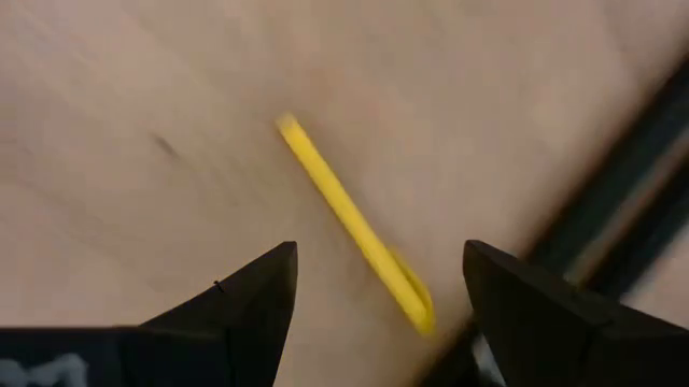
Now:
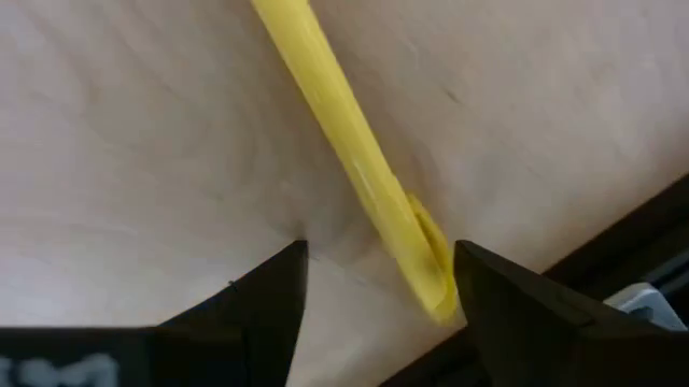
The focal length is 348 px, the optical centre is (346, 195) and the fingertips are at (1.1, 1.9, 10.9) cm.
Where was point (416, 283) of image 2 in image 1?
[405, 305]
